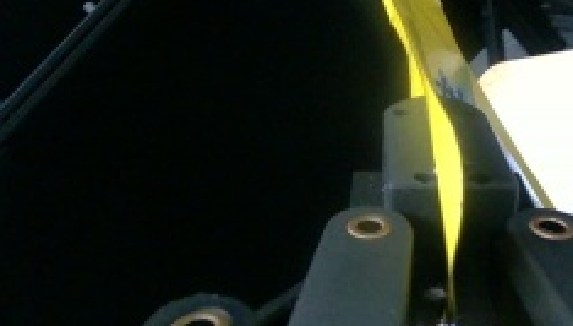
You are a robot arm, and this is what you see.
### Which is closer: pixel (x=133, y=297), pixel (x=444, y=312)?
pixel (x=444, y=312)

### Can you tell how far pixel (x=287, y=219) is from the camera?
48 inches

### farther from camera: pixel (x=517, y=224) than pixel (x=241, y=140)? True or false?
false

